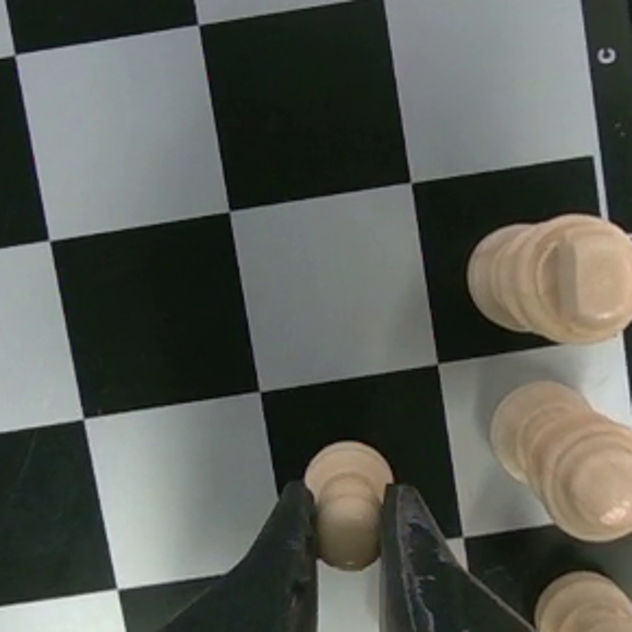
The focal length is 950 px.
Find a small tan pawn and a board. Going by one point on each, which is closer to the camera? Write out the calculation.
Small tan pawn: at (572, 454), depth ≈ 12.3 cm
Board: at (123, 110), depth ≈ 16.0 cm
Depths: 12.3 < 16.0
Answer: small tan pawn
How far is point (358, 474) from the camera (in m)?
0.145
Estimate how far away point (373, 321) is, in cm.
16.5
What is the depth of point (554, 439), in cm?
12.9
